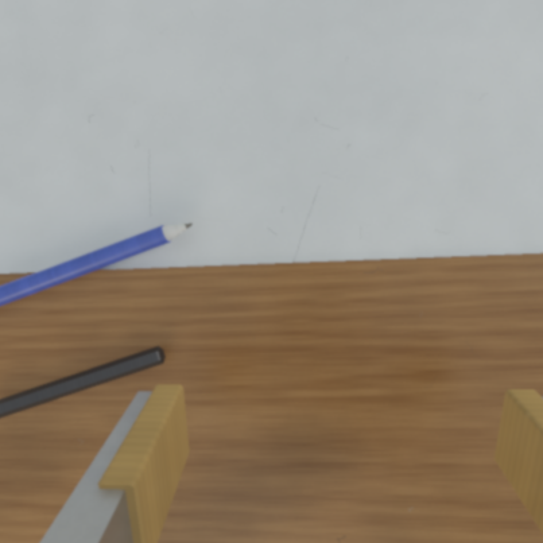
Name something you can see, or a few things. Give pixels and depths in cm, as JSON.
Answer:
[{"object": "pen", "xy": [68, 270], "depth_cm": 13.7}]

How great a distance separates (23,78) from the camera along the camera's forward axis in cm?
15.0

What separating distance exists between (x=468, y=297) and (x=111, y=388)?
0.133m

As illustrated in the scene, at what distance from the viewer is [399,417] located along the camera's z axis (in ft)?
0.430

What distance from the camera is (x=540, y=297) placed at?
12.8cm

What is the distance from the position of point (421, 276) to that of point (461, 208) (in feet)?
0.095

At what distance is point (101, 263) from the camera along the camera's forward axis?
0.137 metres

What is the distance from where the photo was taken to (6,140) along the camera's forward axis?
15.0 centimetres

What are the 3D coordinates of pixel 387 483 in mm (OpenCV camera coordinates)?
(40, 72, 131)

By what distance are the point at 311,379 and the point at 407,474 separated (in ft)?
0.147

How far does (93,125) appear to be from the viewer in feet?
0.481

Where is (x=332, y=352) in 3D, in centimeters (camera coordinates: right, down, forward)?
(2.2, 2.8, 13.4)

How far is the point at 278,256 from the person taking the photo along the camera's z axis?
0.452ft

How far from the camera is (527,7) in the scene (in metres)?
0.132
